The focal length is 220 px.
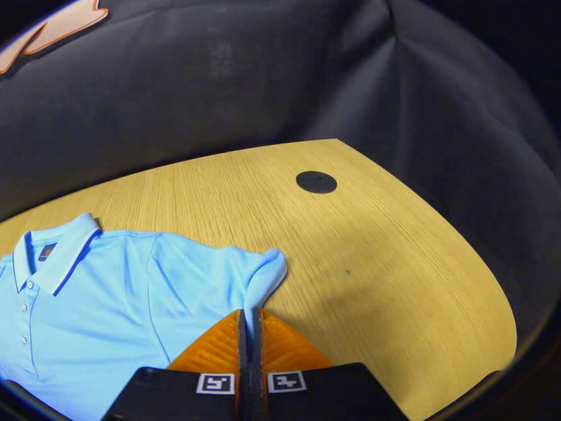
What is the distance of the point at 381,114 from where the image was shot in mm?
466

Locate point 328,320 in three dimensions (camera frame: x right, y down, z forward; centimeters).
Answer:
(3.9, 9.1, 14.0)

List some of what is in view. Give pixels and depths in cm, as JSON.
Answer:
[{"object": "light blue polo shirt", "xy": [99, 297], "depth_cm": 12.5}, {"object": "wooden table", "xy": [357, 255], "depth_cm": 18.8}, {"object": "black round cap", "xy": [316, 182], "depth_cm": 28.0}]

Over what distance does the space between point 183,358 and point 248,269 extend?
100 millimetres

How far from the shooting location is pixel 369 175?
11.88 inches

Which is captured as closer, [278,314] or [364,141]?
[278,314]

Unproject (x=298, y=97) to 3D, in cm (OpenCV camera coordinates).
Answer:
(4.1, -23.7, 35.3)

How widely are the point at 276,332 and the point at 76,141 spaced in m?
0.383

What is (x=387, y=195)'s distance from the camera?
0.265 metres

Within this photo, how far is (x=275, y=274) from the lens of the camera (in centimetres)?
16.2

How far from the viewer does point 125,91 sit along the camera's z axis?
20.2 cm

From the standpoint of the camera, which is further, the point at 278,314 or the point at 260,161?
the point at 260,161

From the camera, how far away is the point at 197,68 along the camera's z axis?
235 millimetres

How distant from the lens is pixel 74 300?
112mm

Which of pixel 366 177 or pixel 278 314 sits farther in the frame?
pixel 366 177

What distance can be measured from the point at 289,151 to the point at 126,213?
27.0 centimetres

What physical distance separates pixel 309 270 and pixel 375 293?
63 millimetres

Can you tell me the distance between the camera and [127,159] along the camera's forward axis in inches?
10.99
